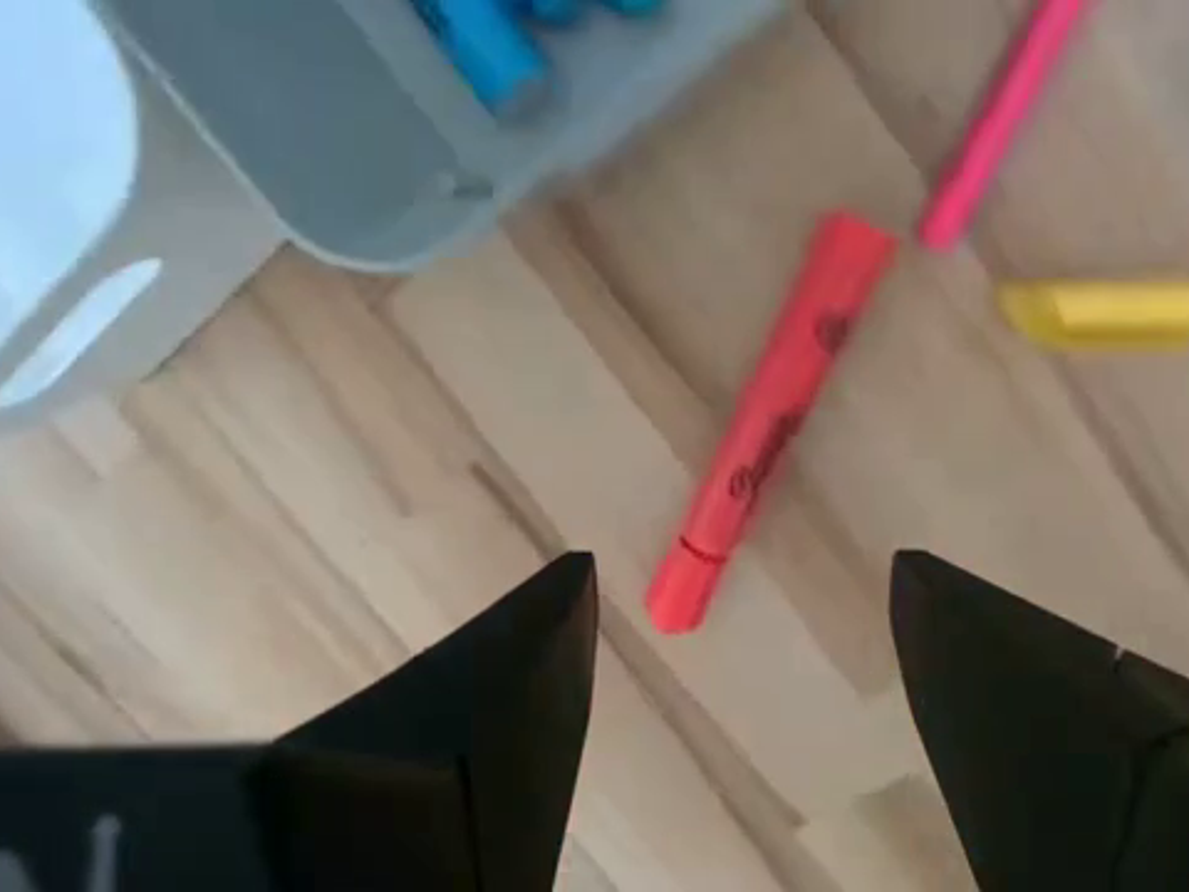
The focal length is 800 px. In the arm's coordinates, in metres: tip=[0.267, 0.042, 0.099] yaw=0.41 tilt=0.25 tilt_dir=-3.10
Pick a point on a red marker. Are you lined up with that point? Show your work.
Red marker: pixel (764, 424)
Where the gripper would land: (813, 420)
Offset right in the image ≈ -0.011 m
Offset up in the image ≈ 0.002 m
Image right, in the arm's axes = (cos(yaw), sin(yaw)) = (cos(0.41), sin(0.41)) = (0.917, 0.399)
Image up, in the arm's axes = (-sin(yaw), cos(yaw)) = (-0.399, 0.917)
Move = offset right × image right + offset up × image up = -0.011 × (0.917, 0.399) + 0.002 × (-0.399, 0.917) = (-0.011, -0.003) m
Target = tip + move = (0.267, 0.042) + (-0.011, -0.003) = (0.256, 0.039) m
Distance to move = √((-0.011)² + (-0.003)²) = 0.011 m
Lined up (within 0.02 m)? 0.011 < 0.02, so yes
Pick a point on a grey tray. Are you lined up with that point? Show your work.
Grey tray: pixel (350, 184)
Where the gripper would land: (813, 420)
Offset right in the image ≈ -0.086 m
Offset up in the image ≈ 0.057 m
Image right, in the arm's axes = (cos(yaw), sin(yaw)) = (cos(0.41), sin(0.41)) = (0.917, 0.399)
Image up, in the arm's axes = (-sin(yaw), cos(yaw)) = (-0.399, 0.917)
Move = offset right × image right + offset up × image up = -0.086 × (0.917, 0.399) + 0.057 × (-0.399, 0.917) = (-0.102, 0.018) m
Target = tip + move = (0.267, 0.042) + (-0.102, 0.018) = (0.165, 0.060) m
Distance to move = √((-0.102)² + 0.018²) = 0.104 m
Lined up (within 0.02 m)? 0.104 ≥ 0.02, so no
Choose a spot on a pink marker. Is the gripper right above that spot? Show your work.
Pink marker: pixel (999, 125)
Where the gripper would land: (813, 420)
Offset right in the image ≈ 0.040 m
Offset up in the image ≈ 0.071 m
Image right, in the arm's axes = (cos(yaw), sin(yaw)) = (cos(0.41), sin(0.41)) = (0.917, 0.399)
Image up, in the arm's axes = (-sin(yaw), cos(yaw)) = (-0.399, 0.917)
Move = offset right × image right + offset up × image up = 0.040 × (0.917, 0.399) + 0.071 × (-0.399, 0.917) = (0.008, 0.081) m
Target = tip + move = (0.267, 0.042) + (0.008, 0.081) = (0.275, 0.123) m
Distance to move = √(0.008² + 0.081²) = 0.081 m
Lined up (within 0.02 m)? 0.081 ≥ 0.02, so no
